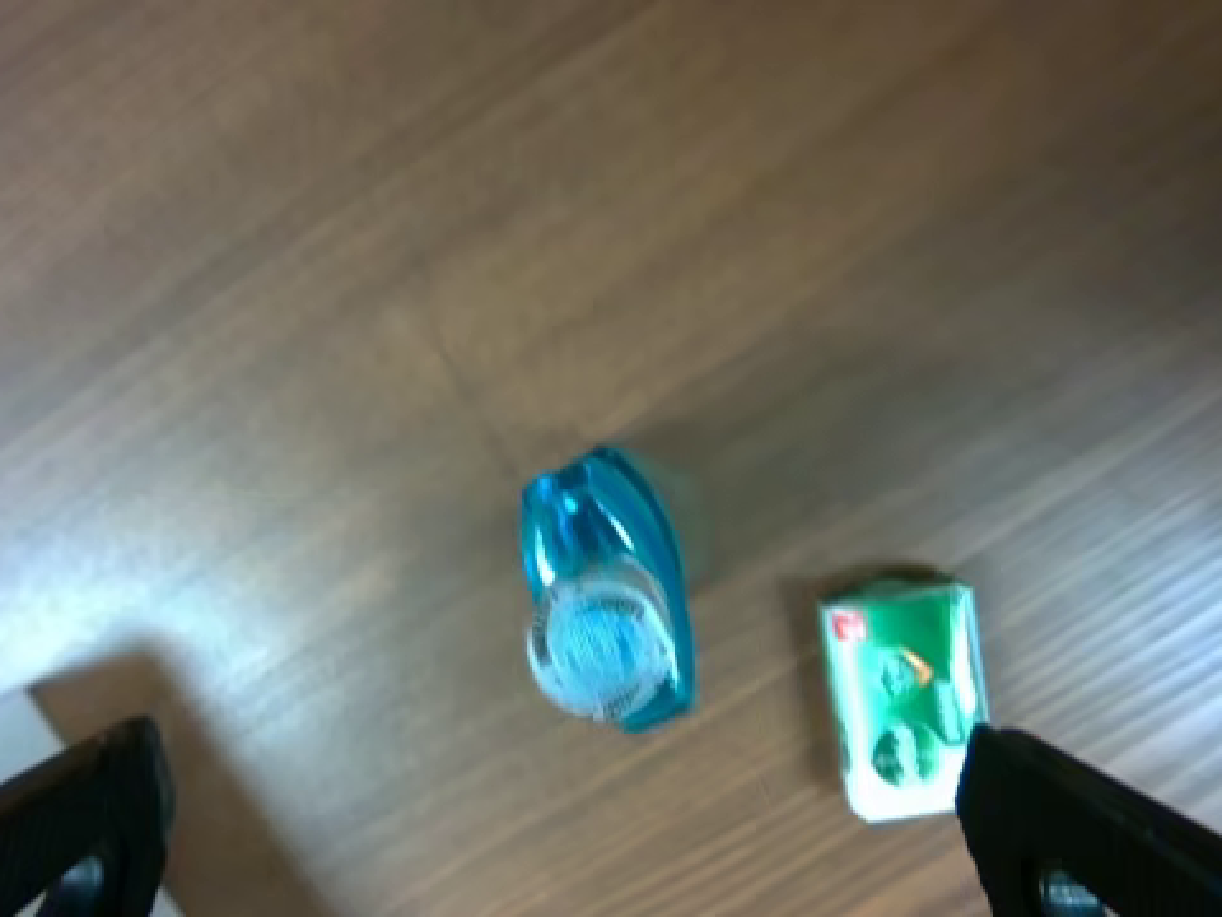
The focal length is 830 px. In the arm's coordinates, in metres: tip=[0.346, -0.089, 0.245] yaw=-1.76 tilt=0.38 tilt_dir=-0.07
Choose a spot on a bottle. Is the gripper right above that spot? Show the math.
Bottle: pixel (640, 671)
Spot straight below the gripper: (618, 507)
Offset right in the picture: about 0.009 m
Offset up in the picture: about -0.030 m
Picture right, in the arm's axes = (cos(yaw), sin(yaw)) = (cos(-1.76), sin(-1.76)) = (-0.188, -0.982)
Picture up, in the arm's axes = (-sin(yaw), cos(yaw)) = (0.982, -0.188)
Move = offset right * picture right + offset up * picture up = 0.009 * (-0.188, -0.982) + (-0.030) * (0.982, -0.188) = (-0.031, -0.003) m
New position = tip + move = (0.346, -0.089) + (-0.031, -0.003) = (0.315, -0.092) m
Distance to move = sqrt((-0.031)^2 + (-0.003)^2) = 0.031 m
Lined up (within 0.02 m)? 0.031 >= 0.02, so no
